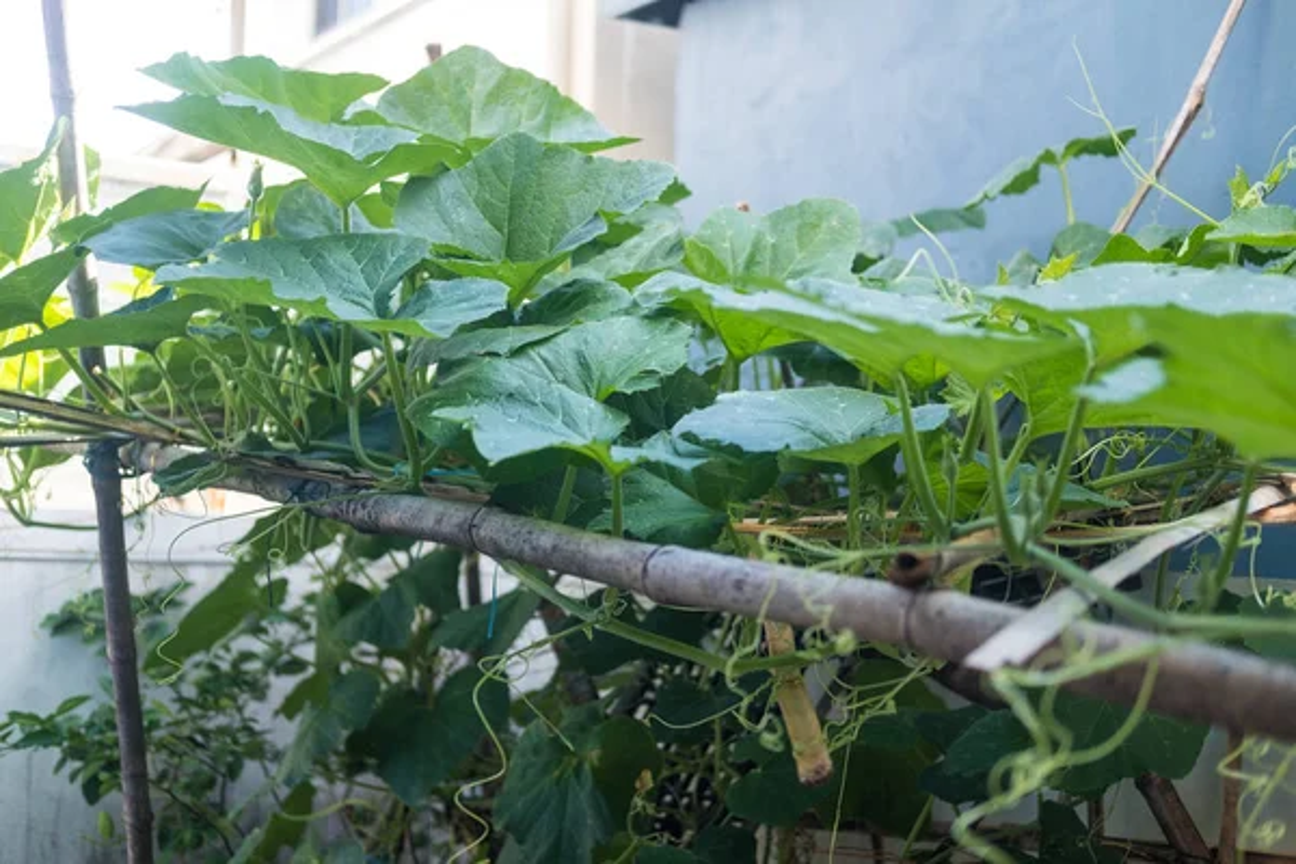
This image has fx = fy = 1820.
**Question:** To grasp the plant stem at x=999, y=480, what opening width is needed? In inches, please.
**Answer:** 0.4 inches, roughly.

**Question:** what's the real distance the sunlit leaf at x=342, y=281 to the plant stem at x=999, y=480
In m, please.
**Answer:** About 0.663 meters.

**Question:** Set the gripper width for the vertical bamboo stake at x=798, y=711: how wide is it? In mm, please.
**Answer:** 24 millimeters or so.

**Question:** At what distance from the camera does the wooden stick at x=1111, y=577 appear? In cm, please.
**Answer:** It's roughly 107.5 centimeters from the lens.

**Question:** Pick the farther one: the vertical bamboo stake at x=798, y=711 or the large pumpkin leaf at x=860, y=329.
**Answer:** The vertical bamboo stake is deeper.

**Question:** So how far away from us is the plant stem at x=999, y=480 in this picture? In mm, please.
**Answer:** Roughly 1079 millimeters from the viewpoint.

